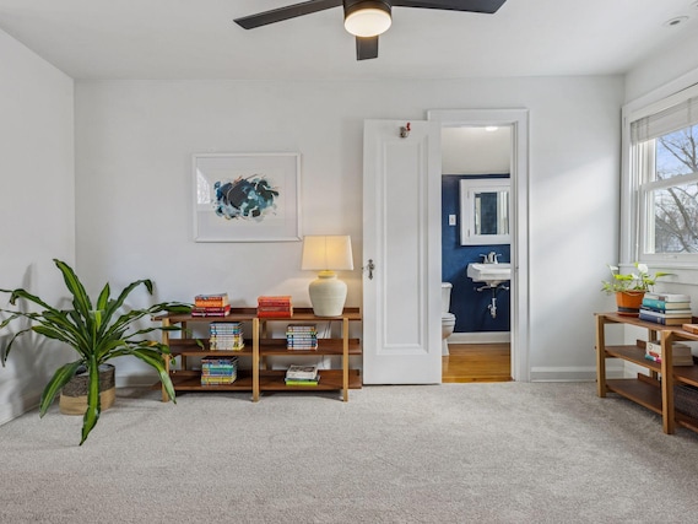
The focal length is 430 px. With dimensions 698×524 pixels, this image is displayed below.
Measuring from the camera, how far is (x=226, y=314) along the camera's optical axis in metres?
3.17

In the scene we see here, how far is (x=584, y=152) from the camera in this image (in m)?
3.58

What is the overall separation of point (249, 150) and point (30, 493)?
2608 mm

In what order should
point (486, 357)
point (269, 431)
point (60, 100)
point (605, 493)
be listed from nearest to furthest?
point (605, 493) < point (269, 431) < point (60, 100) < point (486, 357)

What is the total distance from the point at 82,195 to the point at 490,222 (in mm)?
4181

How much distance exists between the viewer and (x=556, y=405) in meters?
2.99

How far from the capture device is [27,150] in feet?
9.48

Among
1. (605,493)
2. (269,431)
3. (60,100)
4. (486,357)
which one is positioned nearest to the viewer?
(605,493)

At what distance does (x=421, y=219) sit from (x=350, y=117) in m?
1.02

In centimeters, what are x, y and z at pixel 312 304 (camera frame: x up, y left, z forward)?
(-32, 28, 323)

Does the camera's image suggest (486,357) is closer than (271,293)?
No

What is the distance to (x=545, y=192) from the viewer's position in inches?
141

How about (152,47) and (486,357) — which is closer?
(152,47)

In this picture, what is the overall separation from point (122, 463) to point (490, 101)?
356cm

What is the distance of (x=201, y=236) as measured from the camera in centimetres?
349

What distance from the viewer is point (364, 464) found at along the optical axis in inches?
83.7

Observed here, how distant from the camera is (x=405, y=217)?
3448 millimetres

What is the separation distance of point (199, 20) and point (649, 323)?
3.36m

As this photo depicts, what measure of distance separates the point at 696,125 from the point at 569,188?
0.86 metres

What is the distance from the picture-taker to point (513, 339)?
12.0 feet

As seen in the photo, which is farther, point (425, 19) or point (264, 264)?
point (264, 264)

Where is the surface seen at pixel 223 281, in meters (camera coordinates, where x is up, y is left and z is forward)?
(-0.16, 1.03, 3.51)

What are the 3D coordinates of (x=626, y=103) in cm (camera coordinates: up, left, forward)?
(126, -221, 354)
